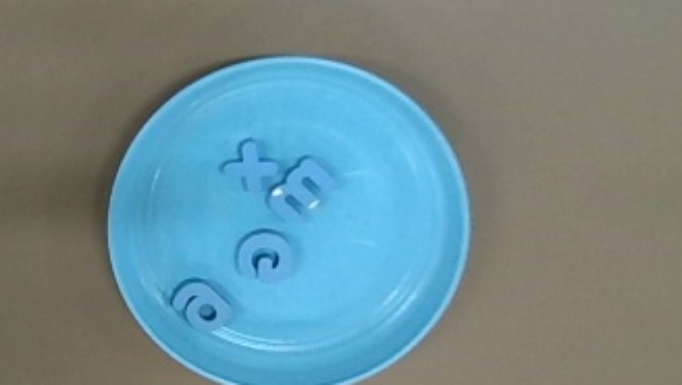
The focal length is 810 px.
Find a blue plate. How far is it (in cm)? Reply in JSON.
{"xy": [292, 202], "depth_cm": 45.7}
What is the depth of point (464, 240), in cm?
43.9
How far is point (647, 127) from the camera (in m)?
0.448
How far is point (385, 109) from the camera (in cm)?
43.4
